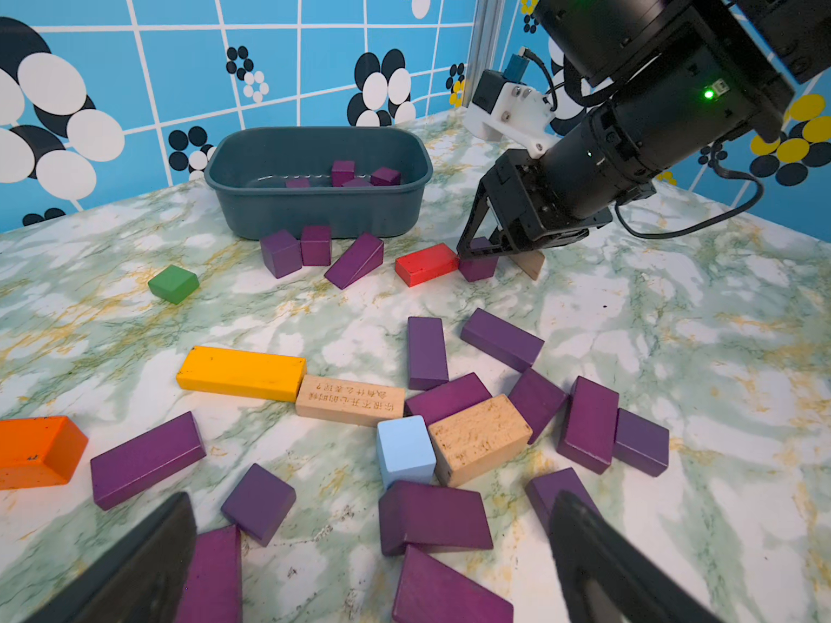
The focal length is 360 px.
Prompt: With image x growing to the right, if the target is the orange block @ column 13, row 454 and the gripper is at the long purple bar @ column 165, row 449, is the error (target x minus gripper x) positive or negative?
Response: negative

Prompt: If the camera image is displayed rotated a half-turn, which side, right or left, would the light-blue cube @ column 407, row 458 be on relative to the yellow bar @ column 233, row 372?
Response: left

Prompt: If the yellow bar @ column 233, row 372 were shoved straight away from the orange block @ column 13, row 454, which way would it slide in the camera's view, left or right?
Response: right

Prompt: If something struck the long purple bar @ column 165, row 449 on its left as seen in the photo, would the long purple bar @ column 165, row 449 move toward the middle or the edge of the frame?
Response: the middle

